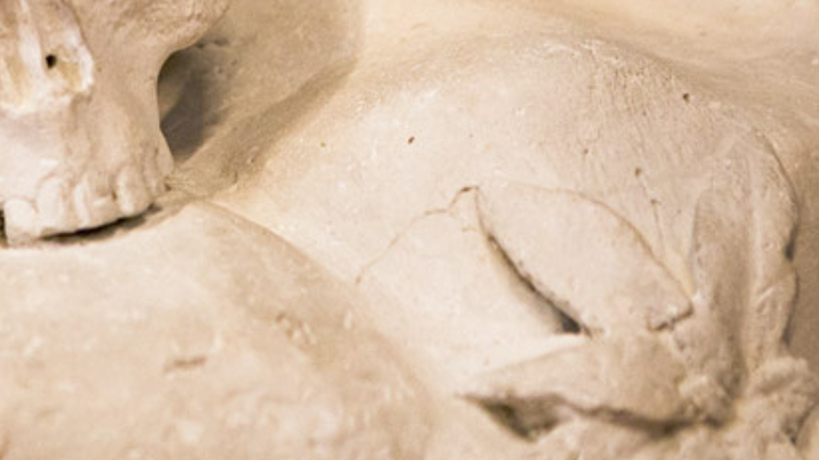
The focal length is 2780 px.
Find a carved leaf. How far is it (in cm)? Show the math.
Location: (590, 383)
Opposite edges: (463, 393), (682, 379)
Span in pixels = √((682 - 463)² + (393 - 379)²) = 219 px
True span ≈ 5.5 cm
Depth = focal length · true span / span in pixels = 2780 · 5.5 / 219 = 69.8 cm
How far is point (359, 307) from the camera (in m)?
0.731
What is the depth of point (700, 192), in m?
0.738
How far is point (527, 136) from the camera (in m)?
0.747
